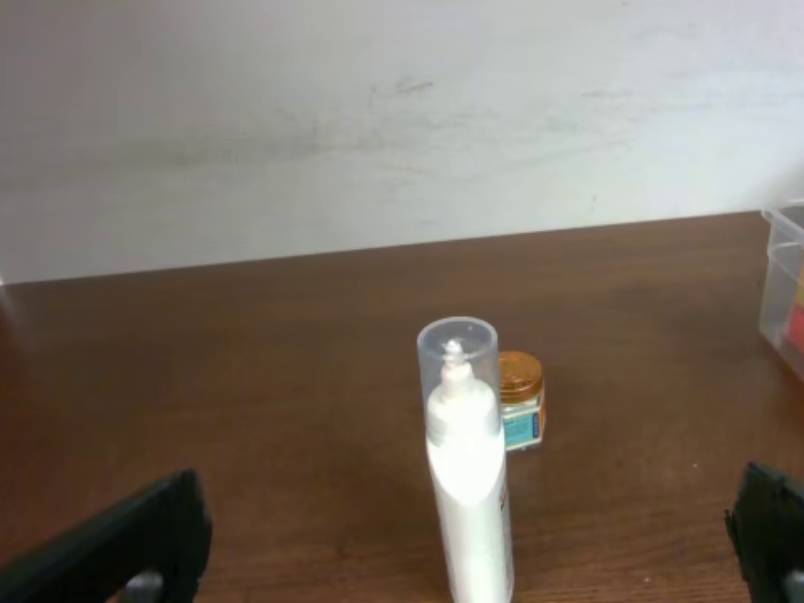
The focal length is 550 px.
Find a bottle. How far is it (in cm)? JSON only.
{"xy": [458, 340], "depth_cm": 19.2}
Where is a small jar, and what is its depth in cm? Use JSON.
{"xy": [520, 367], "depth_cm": 31.7}
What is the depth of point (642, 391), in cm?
37.4
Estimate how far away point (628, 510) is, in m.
0.291
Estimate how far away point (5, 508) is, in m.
0.333
